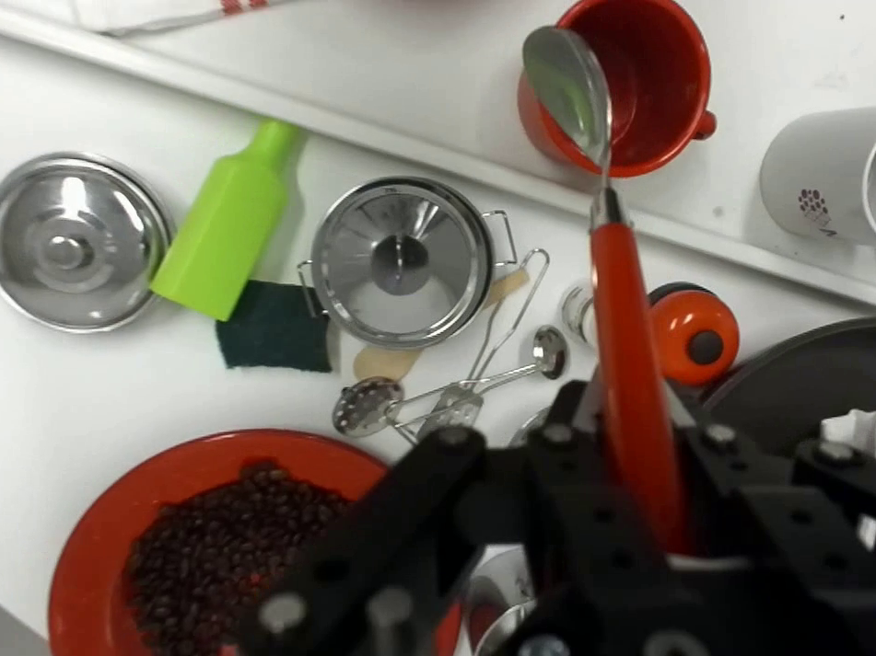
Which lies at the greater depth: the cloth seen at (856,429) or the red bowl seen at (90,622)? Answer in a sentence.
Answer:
I'd go with the cloth.
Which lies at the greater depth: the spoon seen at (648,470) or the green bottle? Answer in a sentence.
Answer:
I'd go with the green bottle.
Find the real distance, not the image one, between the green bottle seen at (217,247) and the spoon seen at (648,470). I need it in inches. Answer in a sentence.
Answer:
It's about 12 inches.
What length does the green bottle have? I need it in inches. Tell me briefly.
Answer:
Probably 4 inches.
